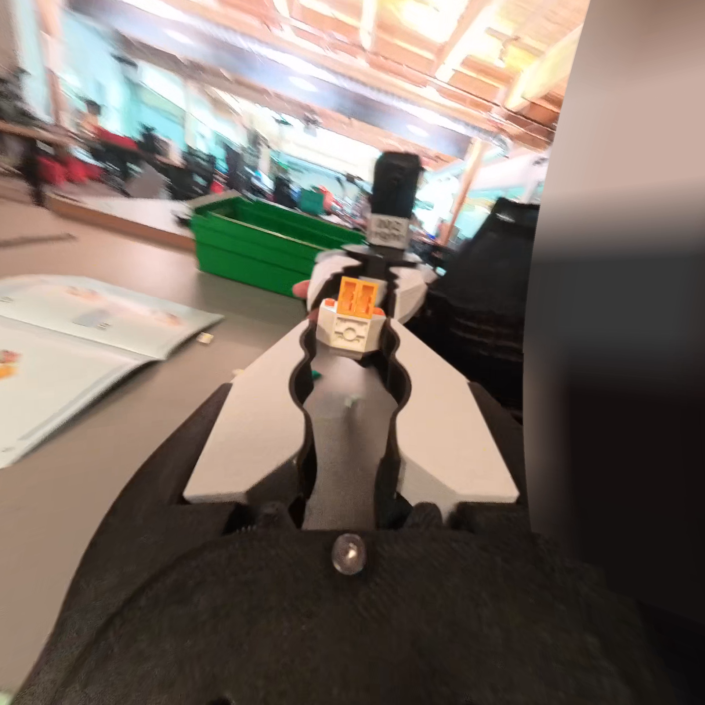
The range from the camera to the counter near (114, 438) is 18.1 cm.
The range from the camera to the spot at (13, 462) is 15.2 cm.
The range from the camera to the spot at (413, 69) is 479.3 cm.
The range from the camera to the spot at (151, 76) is 497.6 cm.
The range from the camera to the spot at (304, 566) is 4.9 cm.
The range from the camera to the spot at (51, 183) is 407.5 cm.
